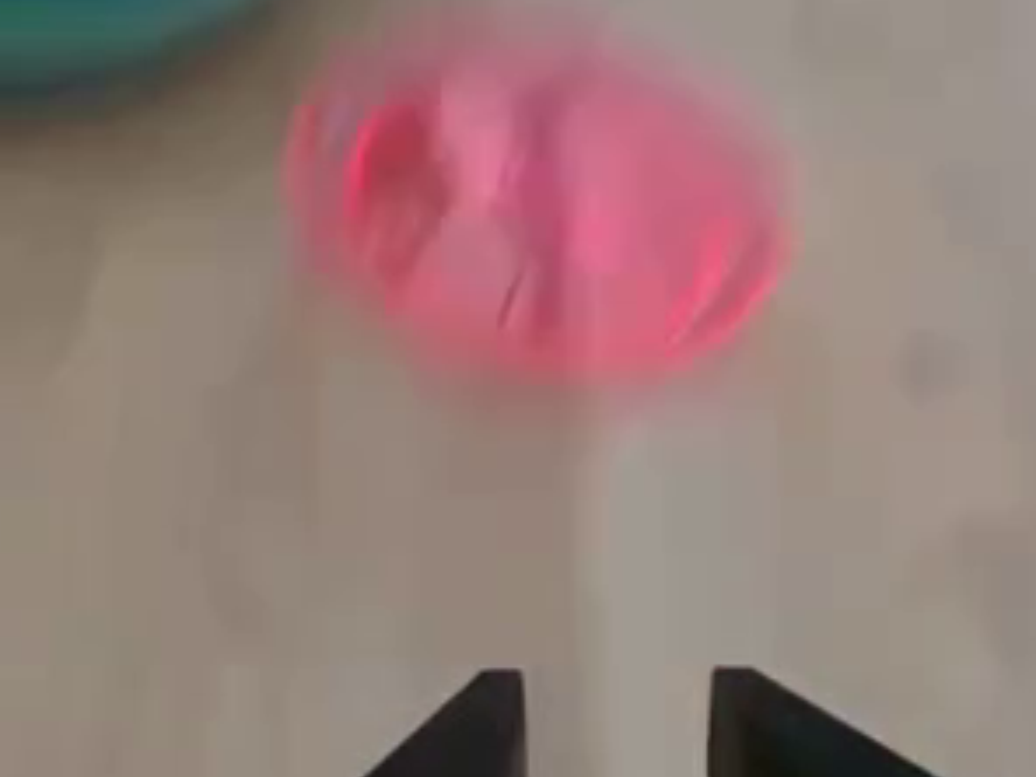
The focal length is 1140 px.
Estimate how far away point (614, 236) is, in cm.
36.3
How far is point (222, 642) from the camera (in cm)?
26.5
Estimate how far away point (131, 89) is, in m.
0.358
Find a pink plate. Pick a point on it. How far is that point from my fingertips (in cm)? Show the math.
Where the fingertips would meet: at (610, 716), depth ≈ 10.9 cm
Pink plate: at (533, 190), depth ≈ 36.8 cm
Ahead = object depth - fingertip depth = 36.8 - 10.9 = 25.9 cm
Right of the fingertips ≈ 0.0 cm
Down from the fingertips ≈ -12.6 cm
Straight-line distance = sqrt(ahead^2 + right^2 + down^2) = sqrt(25.9^2 + 0.0^2 + (-12.6)^2) = 28.8 cm
